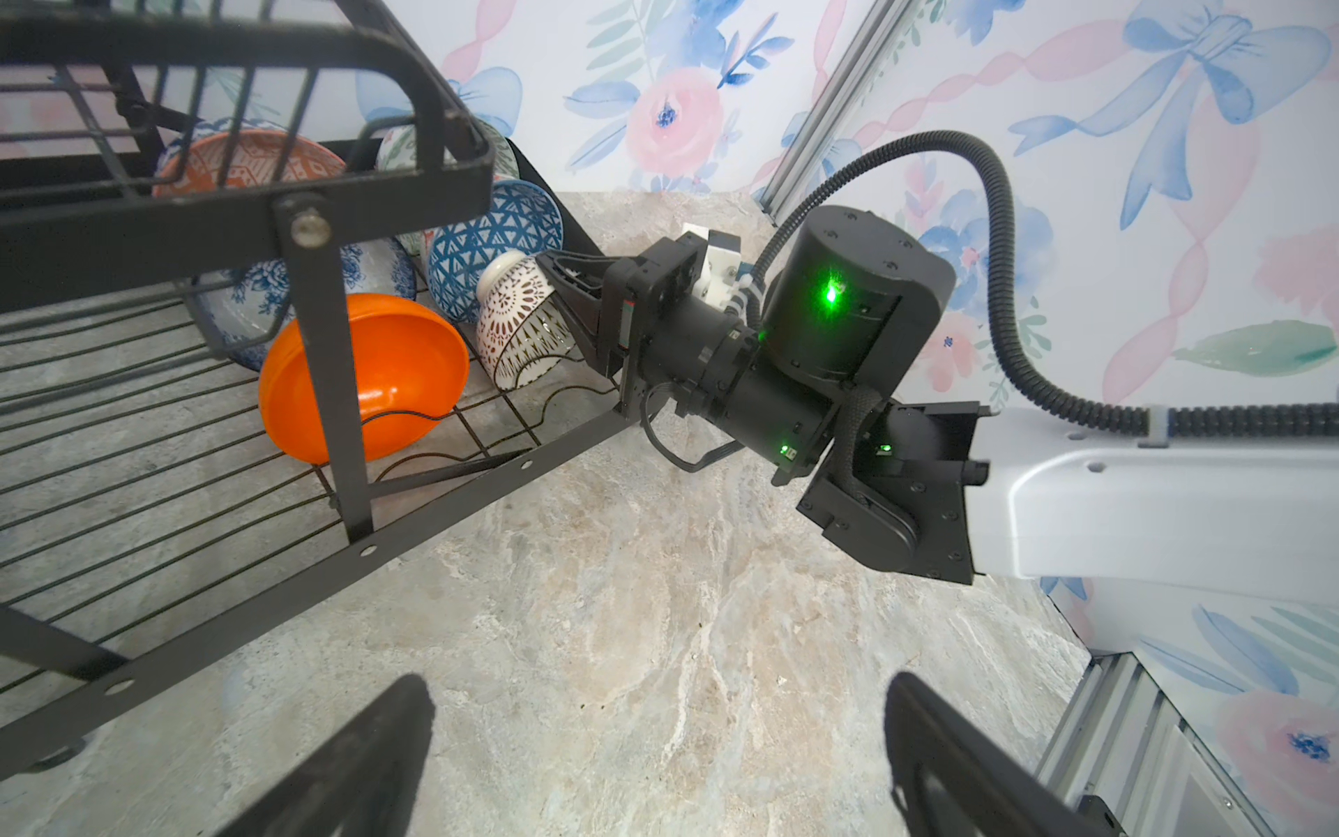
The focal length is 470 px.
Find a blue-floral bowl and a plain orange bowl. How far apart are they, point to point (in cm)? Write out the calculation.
Blue-floral bowl: pixel (523, 222), depth ≈ 36.9 cm
Plain orange bowl: pixel (411, 356), depth ≈ 30.4 cm
Difference across the image ≈ 12.1 cm
Depth difference = 36.9 - 30.4 = 6.5 cm
Distance = √(difference across the image² + depth difference²) = √(12.1² + 6.5²) = 13.7 cm
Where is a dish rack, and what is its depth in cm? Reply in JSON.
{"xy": [174, 538], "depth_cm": 26.0}
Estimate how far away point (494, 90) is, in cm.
44.4
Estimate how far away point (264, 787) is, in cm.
23.0
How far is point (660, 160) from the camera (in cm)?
60.7
